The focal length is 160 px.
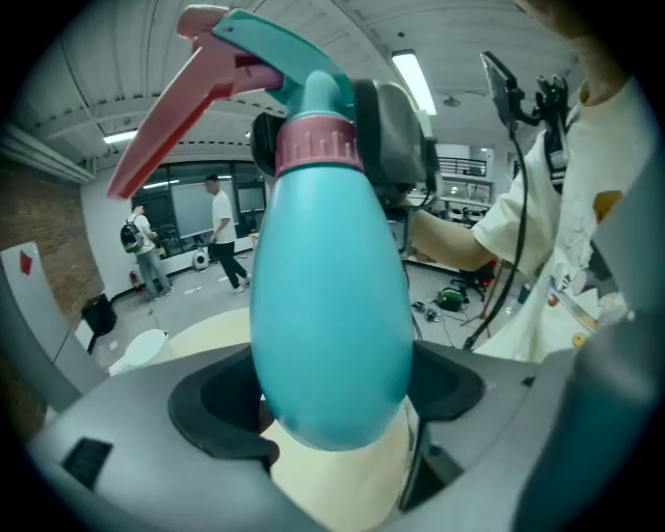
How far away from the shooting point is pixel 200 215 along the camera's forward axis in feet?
10.932

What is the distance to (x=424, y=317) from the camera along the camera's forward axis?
1.855m

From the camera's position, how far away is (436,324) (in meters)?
1.711

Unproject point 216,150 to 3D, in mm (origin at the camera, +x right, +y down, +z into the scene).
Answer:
(-2928, -2961, 2937)

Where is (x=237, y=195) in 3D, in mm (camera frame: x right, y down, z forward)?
(-2751, -2052, 3995)

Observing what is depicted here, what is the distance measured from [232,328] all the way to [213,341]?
0.345 ft

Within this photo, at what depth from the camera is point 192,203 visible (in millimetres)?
3102

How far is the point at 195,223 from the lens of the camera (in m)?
3.298

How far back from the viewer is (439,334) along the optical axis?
62.05 inches

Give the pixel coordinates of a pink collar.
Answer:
[318,144]

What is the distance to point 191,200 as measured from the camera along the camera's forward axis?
10.028 feet

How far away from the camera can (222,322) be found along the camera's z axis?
26.58 inches
